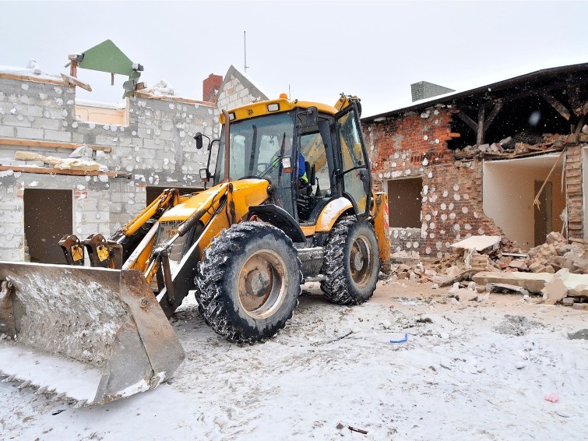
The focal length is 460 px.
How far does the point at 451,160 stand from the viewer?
10923mm

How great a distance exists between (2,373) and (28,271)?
3.10 feet

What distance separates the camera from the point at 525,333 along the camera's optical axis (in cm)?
488

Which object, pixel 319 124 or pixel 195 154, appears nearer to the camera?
pixel 319 124

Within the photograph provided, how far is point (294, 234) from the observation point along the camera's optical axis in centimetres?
560

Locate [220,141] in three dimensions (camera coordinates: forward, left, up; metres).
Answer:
(6.22, 1.01, 1.09)

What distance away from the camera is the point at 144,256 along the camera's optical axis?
4562 mm

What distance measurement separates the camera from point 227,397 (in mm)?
3326

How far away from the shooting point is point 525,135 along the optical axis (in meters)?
10.2

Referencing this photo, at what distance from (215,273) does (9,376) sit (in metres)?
1.87

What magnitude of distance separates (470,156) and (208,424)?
9363mm

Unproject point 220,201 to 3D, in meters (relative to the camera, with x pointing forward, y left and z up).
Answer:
(5.02, 0.82, 0.21)

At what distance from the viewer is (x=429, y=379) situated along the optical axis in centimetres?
361

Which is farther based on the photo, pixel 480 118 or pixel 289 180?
pixel 480 118

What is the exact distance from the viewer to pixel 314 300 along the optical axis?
6.91 m

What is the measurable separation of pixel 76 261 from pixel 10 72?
668 centimetres

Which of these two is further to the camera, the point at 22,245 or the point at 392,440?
the point at 22,245

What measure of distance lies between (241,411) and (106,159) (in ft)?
28.1

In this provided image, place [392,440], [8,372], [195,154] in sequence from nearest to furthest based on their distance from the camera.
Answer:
1. [392,440]
2. [8,372]
3. [195,154]

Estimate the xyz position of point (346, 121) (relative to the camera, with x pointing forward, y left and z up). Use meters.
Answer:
(6.72, -0.78, 1.45)

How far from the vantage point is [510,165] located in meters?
10.8

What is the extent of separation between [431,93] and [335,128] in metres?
8.85

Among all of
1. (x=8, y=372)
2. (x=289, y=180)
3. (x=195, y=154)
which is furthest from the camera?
(x=195, y=154)
